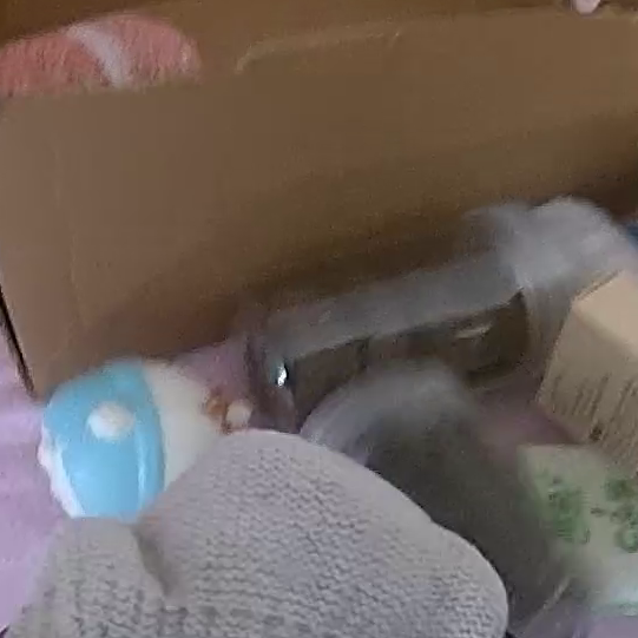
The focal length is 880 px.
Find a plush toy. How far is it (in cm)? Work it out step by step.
Pixel: (123, 426)
Opposite edges: (53, 489), (190, 375)
Span in pixels = sqrt((190 - 53)^2 + (489 - 375)^2) = 178 px
Real span ≈ 4.4 cm
Distance from the camera = focal length * real span / span in pixels = 880 * 4.4 / 178 = 21.8 cm
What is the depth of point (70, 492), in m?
0.210
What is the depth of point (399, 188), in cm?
23.6
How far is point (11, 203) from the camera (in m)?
0.193
